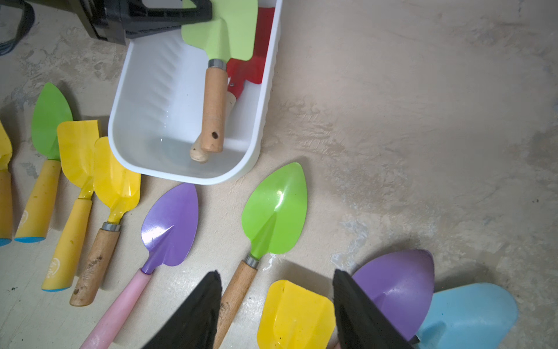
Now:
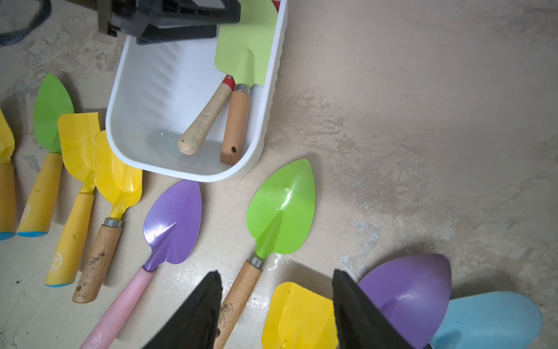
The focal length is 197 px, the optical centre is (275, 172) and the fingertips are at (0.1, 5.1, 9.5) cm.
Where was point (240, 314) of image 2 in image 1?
[236, 313]
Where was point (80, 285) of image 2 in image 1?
[78, 289]
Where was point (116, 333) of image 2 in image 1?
[114, 336]
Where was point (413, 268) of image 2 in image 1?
[400, 264]
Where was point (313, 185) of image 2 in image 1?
[305, 187]
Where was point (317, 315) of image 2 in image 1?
[310, 312]
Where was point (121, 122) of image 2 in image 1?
[123, 127]
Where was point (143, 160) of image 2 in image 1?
[143, 165]
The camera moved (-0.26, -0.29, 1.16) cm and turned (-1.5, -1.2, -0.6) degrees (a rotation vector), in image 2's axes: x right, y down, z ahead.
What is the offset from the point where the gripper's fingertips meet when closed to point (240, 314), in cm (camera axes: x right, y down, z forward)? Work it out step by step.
Same point in image 1: (236, 313)
Lens distortion: small
With the camera's turn undone = (236, 313) rotated by (1.5, 1.2, 0.6) degrees = (240, 304)
Disparity in y = 304 - 314 = -10 px
Pixels from centre = 304 - 172 = 132 px
Depth = (focal length * move down - pixels from centre * move ahead) / disparity = (197 * (-0.29) - 132 * 1.16) / (-10) = (-57.13 - 153.12) / (-10) = -210.25 / (-10) = 21.0 cm
Right of the camera ≈ -3.7 cm
Down from the camera ≈ 14.1 cm
From the fingertips = (right, down, depth) - fingertips = (-3.7, 14.1, 21.0) - (0.1, 5.1, 9.5) = (-3.8, 9.0, 11.5) cm
Between the fingers? no
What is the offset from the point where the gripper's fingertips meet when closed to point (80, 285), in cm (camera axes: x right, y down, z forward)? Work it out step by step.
Same point in image 1: (78, 289)
Lens distortion: small
With the camera's turn undone = (78, 289) rotated by (1.5, 1.2, 0.6) degrees = (88, 278)
Disparity in x = 88 - 80 = 8 px, too small to triangulate
Estimated depth ≈ 22.4 cm
Right of the camera ≈ -22.3 cm
Down from the camera ≈ 12.0 cm
From the fingertips = (right, down, depth) - fingertips = (-22.3, 12.0, 22.4) - (0.1, 5.1, 9.5) = (-22.4, 6.9, 12.9) cm
Between the fingers? no
